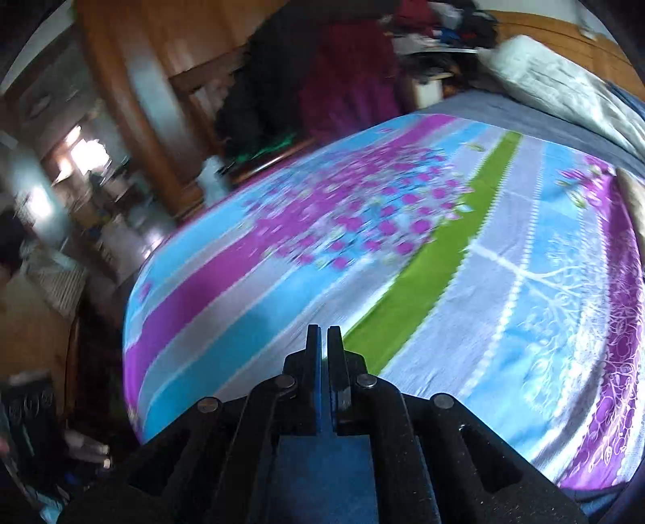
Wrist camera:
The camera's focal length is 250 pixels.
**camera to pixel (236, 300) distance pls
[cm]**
24.0cm

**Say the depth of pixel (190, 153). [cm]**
92.9cm

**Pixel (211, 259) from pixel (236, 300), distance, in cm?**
8.8cm

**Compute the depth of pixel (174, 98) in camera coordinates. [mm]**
752mm

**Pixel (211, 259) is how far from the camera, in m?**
0.294m

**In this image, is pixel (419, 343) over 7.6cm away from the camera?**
Yes

